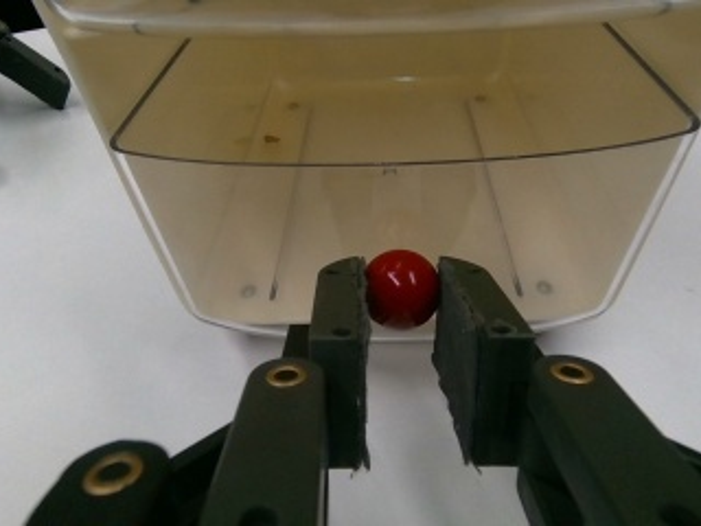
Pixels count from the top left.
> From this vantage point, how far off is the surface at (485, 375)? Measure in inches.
2.9
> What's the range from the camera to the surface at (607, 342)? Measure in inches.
6.0
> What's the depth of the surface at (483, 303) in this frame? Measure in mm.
82
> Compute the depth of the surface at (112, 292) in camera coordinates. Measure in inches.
7.1
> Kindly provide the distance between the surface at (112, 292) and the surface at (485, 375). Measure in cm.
15.5
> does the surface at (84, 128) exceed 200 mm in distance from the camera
Yes.
